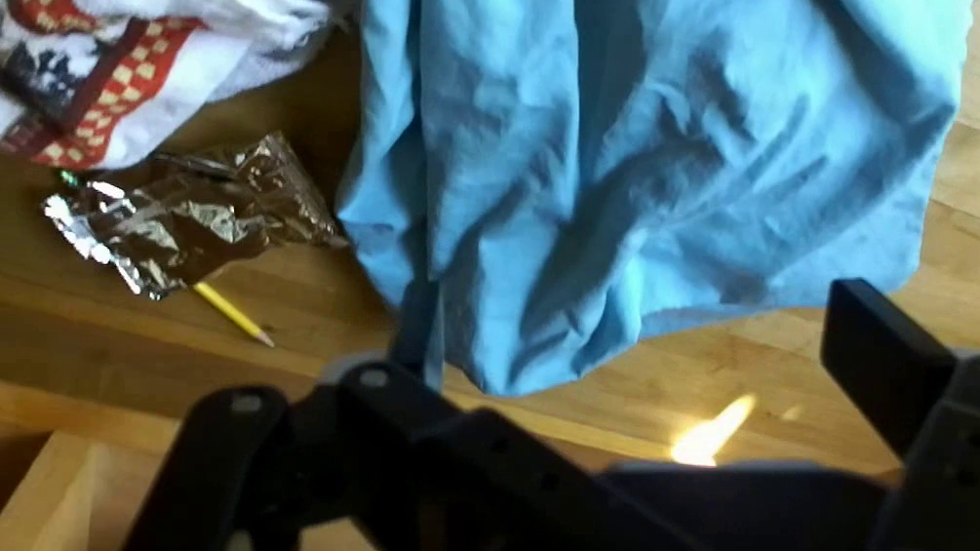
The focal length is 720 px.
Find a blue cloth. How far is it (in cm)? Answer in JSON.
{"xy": [666, 35], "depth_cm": 30.6}
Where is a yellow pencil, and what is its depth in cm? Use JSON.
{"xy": [202, 289], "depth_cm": 46.6}
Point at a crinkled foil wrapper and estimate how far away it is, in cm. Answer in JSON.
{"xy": [168, 217], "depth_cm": 41.8}
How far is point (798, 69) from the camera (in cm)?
32.1
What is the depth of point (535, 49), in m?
0.317
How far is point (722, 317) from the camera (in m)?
0.452
